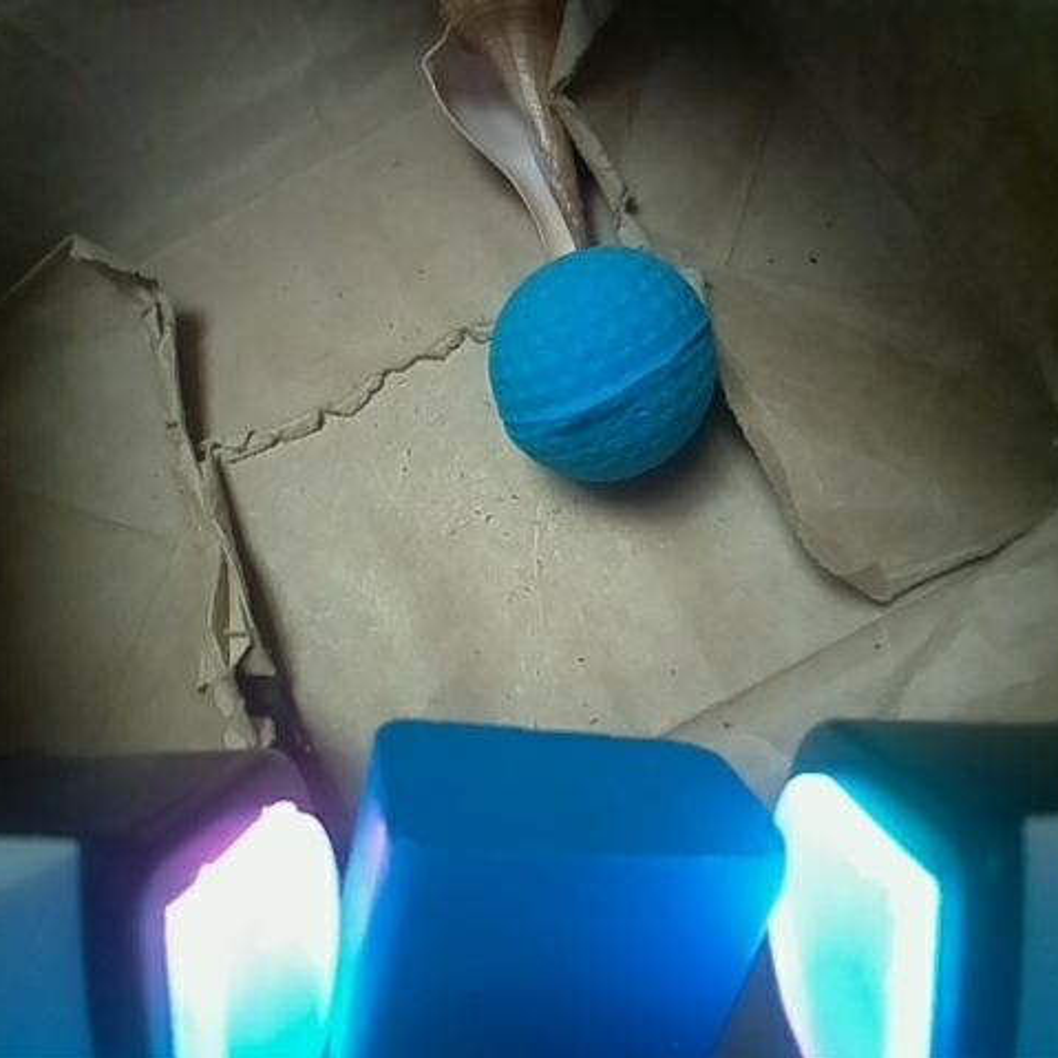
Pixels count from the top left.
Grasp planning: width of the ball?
It's about 3.8 centimeters across.
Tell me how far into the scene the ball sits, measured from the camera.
Depth: 11.5 centimeters.
